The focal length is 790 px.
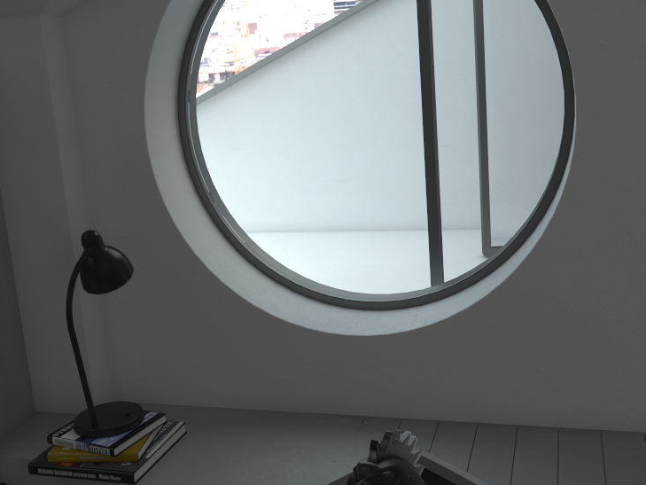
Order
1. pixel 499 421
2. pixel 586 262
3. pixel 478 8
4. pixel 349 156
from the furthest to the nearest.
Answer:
pixel 478 8, pixel 349 156, pixel 499 421, pixel 586 262

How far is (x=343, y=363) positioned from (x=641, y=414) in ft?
3.24

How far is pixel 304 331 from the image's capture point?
280 centimetres

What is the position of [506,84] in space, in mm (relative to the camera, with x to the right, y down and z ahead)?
(11126, -9571, 47601)

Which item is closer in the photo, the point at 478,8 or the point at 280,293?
the point at 280,293

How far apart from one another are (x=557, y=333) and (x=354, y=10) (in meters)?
20.9

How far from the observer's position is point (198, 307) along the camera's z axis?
2903 mm

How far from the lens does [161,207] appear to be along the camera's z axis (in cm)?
285

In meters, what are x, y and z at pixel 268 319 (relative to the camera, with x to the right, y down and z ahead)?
(-0.19, 0.28, 2.83)

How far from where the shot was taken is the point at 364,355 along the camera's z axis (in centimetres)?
275

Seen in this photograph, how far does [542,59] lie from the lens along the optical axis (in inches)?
1845

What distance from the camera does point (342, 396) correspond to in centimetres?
281

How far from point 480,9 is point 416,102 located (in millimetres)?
16984

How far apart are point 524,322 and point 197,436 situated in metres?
1.18

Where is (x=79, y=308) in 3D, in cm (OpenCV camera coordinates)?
(-90, 25, 290)

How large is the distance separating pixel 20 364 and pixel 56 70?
111cm

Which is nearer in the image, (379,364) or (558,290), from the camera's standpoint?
(558,290)

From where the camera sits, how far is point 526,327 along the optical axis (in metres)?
2.57

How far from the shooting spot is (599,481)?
7.44 ft

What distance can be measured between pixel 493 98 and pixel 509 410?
47213 millimetres

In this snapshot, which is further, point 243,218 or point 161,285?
point 243,218

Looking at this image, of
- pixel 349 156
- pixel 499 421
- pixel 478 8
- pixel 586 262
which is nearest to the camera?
pixel 586 262

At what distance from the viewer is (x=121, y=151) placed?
2.85 m
